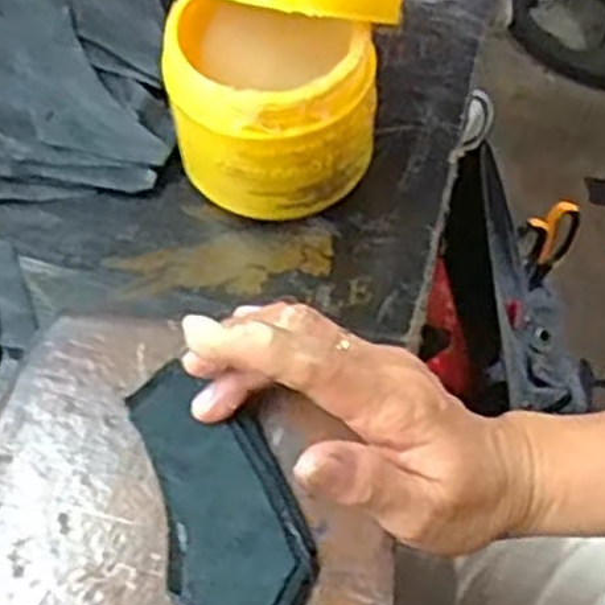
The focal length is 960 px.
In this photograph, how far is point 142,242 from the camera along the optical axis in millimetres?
479

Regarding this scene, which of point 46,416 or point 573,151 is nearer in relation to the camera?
point 46,416

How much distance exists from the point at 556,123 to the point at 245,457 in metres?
1.145

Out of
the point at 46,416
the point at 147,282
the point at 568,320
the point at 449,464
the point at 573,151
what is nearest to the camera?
the point at 449,464

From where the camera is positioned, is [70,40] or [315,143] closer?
[315,143]

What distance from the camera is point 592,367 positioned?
122.3 centimetres

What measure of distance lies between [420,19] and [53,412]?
304 millimetres

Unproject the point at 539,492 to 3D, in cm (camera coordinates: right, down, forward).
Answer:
(9.7, 7.8, 38.5)

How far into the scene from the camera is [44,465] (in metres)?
0.396

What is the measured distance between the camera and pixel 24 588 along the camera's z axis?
1.212ft

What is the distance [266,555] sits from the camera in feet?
1.183

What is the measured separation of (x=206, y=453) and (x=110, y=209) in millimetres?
159

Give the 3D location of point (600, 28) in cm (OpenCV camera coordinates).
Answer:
(47.1, -43.3, 149.8)

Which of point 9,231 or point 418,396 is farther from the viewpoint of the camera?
point 9,231

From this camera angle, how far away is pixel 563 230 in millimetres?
927

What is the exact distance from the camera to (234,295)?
1.501 feet

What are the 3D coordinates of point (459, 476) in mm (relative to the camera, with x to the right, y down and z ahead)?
(59, 66, 357)

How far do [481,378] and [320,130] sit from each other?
1.358 feet

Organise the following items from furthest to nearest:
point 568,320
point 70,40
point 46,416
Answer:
point 568,320
point 70,40
point 46,416

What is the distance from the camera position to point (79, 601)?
0.366m

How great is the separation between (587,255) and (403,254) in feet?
2.909

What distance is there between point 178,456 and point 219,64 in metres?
0.173

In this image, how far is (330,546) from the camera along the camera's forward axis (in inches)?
14.63
